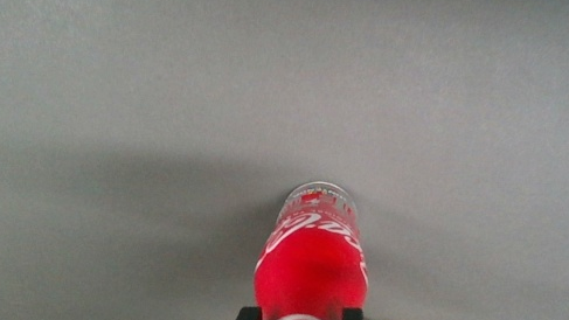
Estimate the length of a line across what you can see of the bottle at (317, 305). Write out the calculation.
Actual size ~ 3.8 cm
Endpoints: (258, 305), (361, 306)
Size in pixels = sqrt((361 - 258)**2 + (306 - 305)**2) = 103 px
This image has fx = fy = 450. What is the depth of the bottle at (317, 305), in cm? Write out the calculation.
Distance = focal length * actual size / size in pixels = 450 * 3.8 / 103 = 16.6 cm
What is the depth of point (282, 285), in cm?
16.0
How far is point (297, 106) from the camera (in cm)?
28.4
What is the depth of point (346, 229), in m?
0.20
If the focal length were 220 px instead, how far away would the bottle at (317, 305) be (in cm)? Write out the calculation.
Distance = focal length * actual size / size in pixels = 220 * 3.8 / 103 = 8.1 cm
